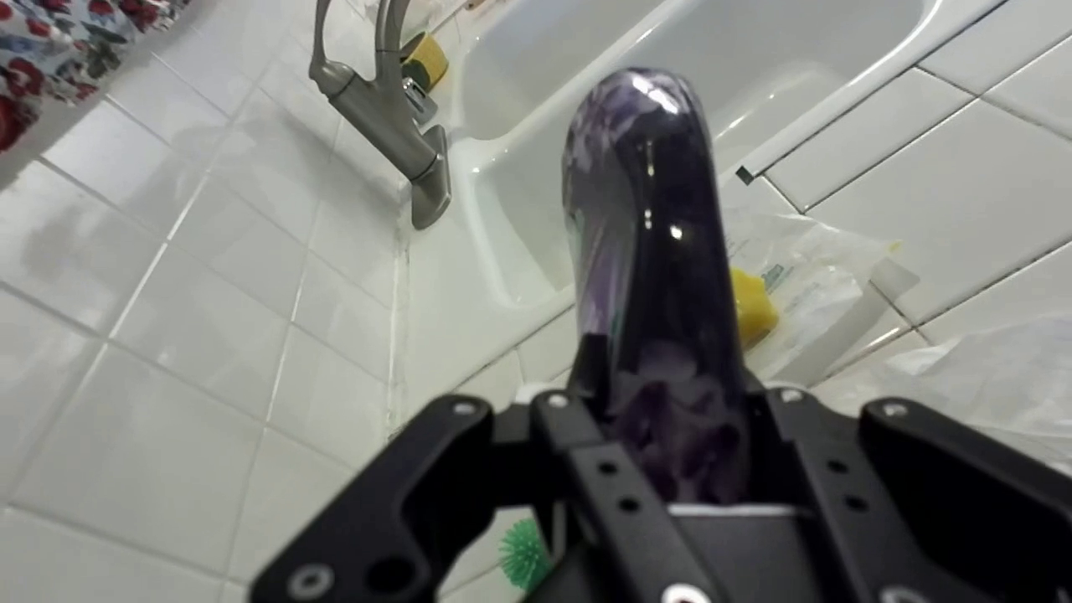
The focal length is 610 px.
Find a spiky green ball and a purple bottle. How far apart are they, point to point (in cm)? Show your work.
Spiky green ball: pixel (526, 562), depth ~ 32.4 cm
Purple bottle: pixel (638, 166), depth ~ 15.1 cm
Difference across the image ~ 17.3 cm
Depth difference = 32.4 - 15.1 = 17.3 cm
Total distance = sqrt(difference across the image**2 + depth difference**2) = sqrt(17.3**2 + 17.3**2) = 24.5 cm
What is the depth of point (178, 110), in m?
0.570
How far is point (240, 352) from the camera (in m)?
0.458
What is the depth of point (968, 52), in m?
0.377
